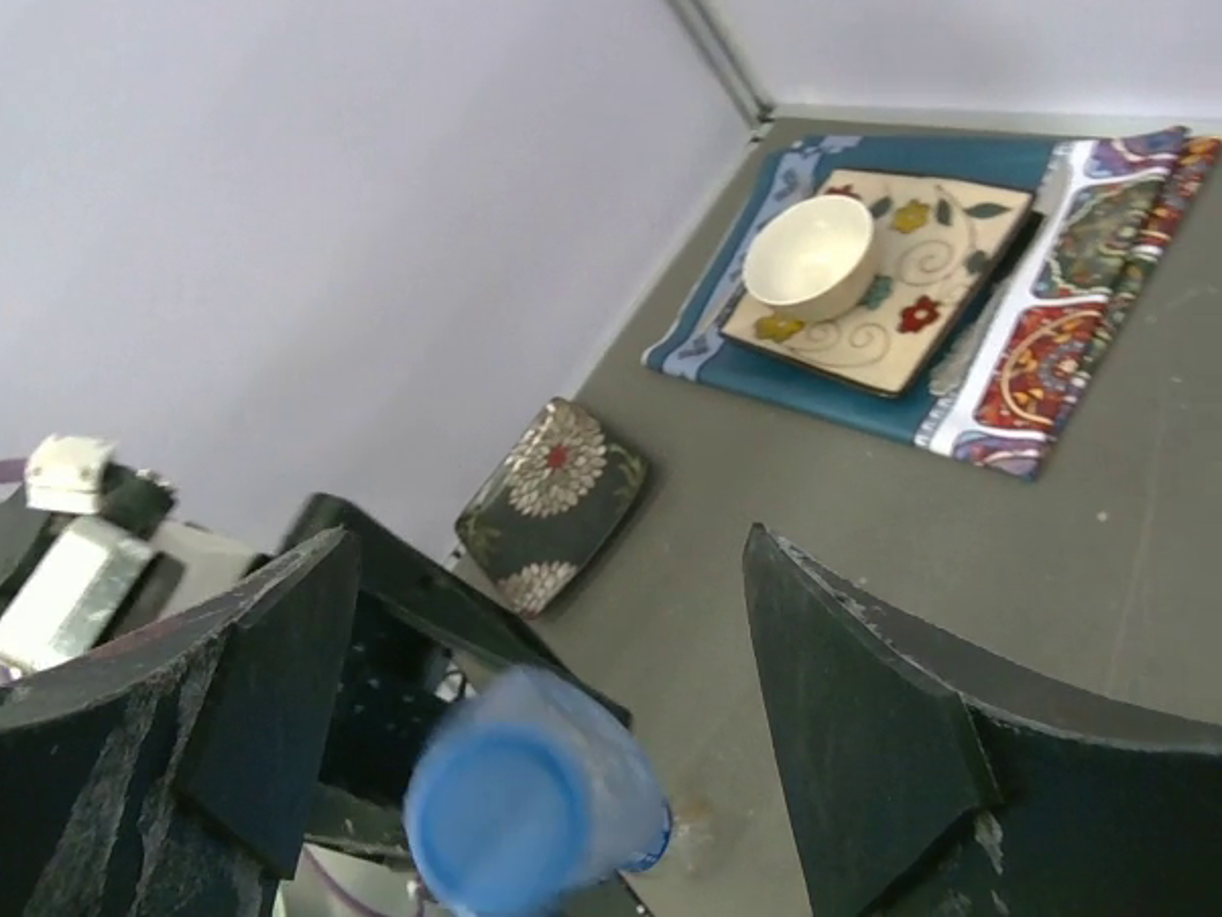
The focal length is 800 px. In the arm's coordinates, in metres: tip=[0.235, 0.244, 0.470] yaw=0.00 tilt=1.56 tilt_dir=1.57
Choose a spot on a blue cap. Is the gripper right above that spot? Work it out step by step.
Blue cap: at (497, 806)
Spot straight below the gripper: (1044, 895)
Error right in the picture ≈ -0.019 m
Error up in the picture ≈ -0.041 m (measured in the arm's xy plane; from this camera angle, the point appears above the landing spot)
Picture right, in the arm's axes = (cos(yaw), sin(yaw)) = (cos(0.00), sin(0.00)) = (1.000, 0.000)
Picture up, in the arm's axes = (-sin(yaw), cos(yaw)) = (0.000, 1.000)
Move = error right × picture right + error up × picture up = -0.019 × (1.000, 0.000) + (-0.041) × (0.000, 1.000) = (-0.019, -0.041) m
Goal = tip + move = (0.235, 0.244) + (-0.019, -0.041) = (0.216, 0.203) m
Distance to move = √((-0.019)² + (-0.041)²) = 0.045 m
Lined up (within 0.02 m)? 0.045 ≥ 0.02, so no
